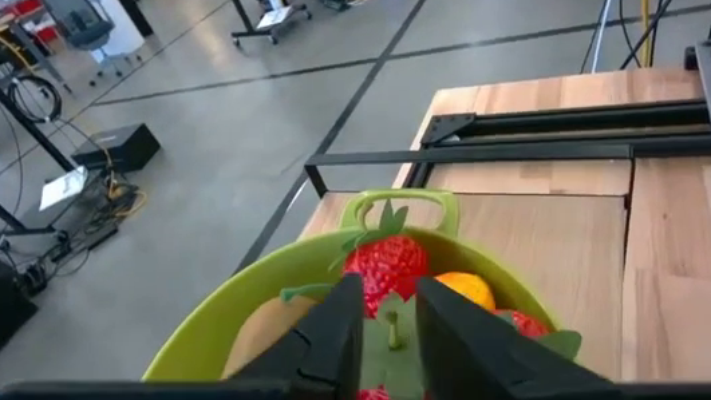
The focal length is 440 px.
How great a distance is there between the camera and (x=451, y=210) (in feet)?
0.57

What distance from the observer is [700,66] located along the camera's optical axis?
1.612 feet

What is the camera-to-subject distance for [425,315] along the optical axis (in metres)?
0.09

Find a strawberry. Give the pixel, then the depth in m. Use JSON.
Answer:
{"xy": [390, 373], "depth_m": 0.118}

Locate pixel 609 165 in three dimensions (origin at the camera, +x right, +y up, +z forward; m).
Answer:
(0.269, 0.036, 0.461)

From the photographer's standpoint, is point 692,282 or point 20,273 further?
point 20,273

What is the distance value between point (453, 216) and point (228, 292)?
9.8 cm

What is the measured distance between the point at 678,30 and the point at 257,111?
247.5cm

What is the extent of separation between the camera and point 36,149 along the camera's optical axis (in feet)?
12.38

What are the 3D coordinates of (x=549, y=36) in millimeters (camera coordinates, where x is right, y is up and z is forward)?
(1126, 946, 2556)

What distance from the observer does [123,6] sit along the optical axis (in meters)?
5.01

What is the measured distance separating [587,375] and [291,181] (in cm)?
228.0

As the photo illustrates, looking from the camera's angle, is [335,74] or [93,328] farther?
[335,74]

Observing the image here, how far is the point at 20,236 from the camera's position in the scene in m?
2.73

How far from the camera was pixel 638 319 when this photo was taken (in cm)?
33.2

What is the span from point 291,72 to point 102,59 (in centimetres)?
311.7

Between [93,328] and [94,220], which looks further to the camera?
[94,220]

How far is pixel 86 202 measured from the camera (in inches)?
110.47
